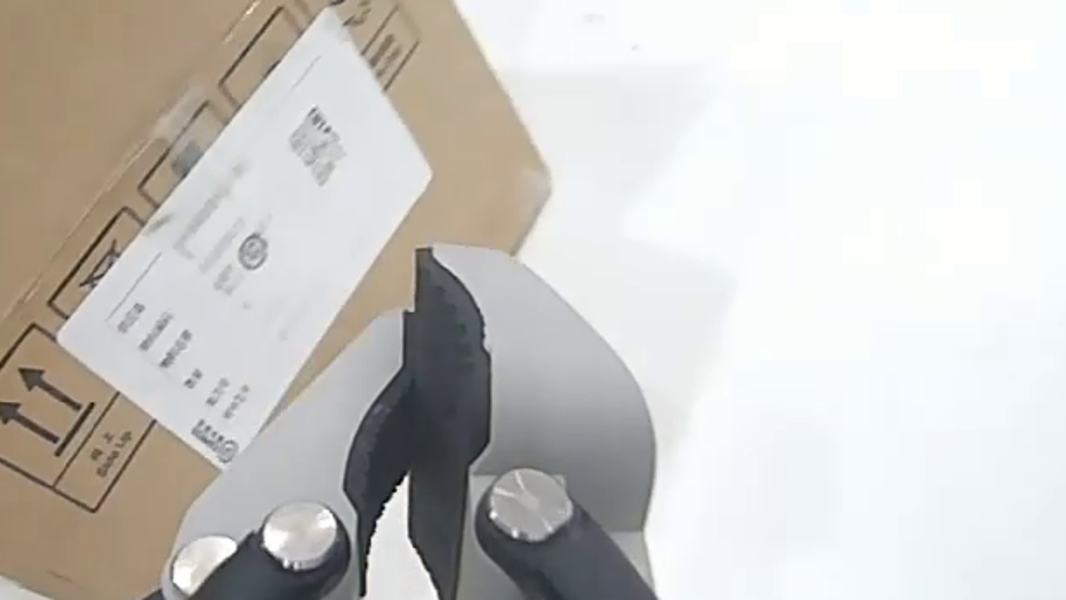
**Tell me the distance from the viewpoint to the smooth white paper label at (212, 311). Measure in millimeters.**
245

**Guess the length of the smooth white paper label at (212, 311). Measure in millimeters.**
124

